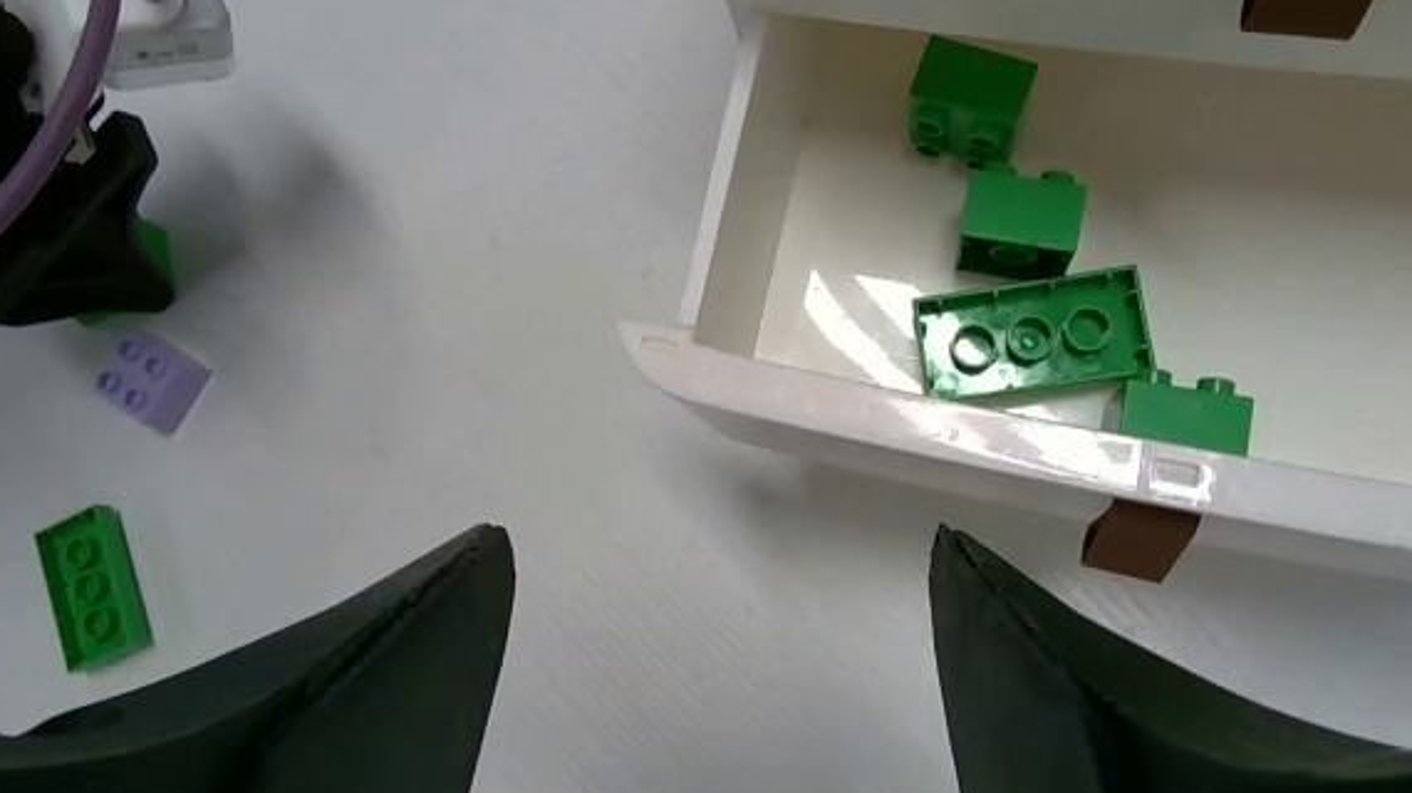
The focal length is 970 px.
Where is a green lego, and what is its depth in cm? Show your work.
Location: (1044, 335)
Edges: (921, 355), (1144, 322)
Size in pixels = √((1144 − 921)² + (355 − 322)²) = 225 px
Real size ≈ 6.3 cm
Depth = focal length × real size / size in pixels = 970 × 6.3 / 225 = 27.2 cm
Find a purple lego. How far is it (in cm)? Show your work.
Location: (152, 380)
Edges: (131, 415), (172, 347)
Size in pixels = √((172 − 131)² + (415 − 347)²) = 79 px
Real size ≈ 3.4 cm
Depth = focal length × real size / size in pixels = 970 × 3.4 / 79 = 41.7 cm
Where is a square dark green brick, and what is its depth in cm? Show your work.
Location: (1021, 219)
Edges: (961, 217), (1077, 229)
Size in pixels = √((1077 − 961)² + (229 − 217)²) = 117 px
Real size ≈ 3.1 cm
Depth = focal length × real size / size in pixels = 970 × 3.1 / 117 = 25.7 cm
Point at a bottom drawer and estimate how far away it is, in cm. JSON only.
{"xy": [1336, 241], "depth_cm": 27.8}
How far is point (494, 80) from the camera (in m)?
0.428
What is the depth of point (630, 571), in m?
0.379
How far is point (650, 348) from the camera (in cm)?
23.9
